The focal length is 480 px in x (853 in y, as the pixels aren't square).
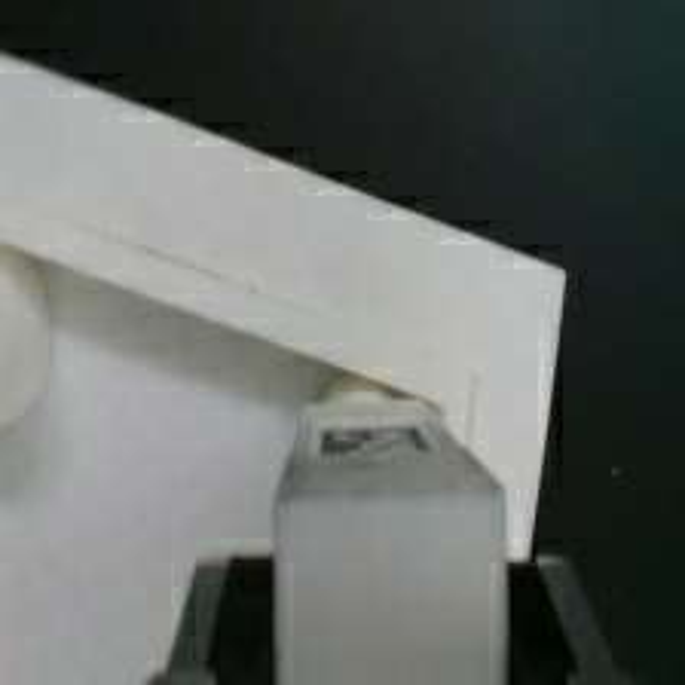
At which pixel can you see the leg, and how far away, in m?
(389, 521), 0.063 m

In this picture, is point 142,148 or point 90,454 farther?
point 90,454

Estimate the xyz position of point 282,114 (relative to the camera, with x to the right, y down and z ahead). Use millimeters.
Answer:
(-21, -40, 156)

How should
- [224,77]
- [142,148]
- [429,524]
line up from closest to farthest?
[429,524] < [142,148] < [224,77]

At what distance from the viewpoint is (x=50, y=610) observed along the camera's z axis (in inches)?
6.26

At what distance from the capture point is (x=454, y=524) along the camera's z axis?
64mm

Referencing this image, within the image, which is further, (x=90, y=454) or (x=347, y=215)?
(x=90, y=454)

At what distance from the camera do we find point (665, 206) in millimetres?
162

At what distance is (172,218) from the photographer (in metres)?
0.129

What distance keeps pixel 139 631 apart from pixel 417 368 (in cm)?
10.5

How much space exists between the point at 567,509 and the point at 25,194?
0.173 m

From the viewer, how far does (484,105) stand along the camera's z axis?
0.519 ft

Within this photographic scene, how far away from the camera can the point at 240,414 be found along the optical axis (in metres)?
0.158

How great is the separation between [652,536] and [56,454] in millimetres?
201

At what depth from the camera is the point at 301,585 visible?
6.3 cm

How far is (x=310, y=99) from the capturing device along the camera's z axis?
15.6 centimetres

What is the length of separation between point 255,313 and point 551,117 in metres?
0.103

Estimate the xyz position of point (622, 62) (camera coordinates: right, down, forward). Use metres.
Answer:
(0.090, -0.051, 0.159)
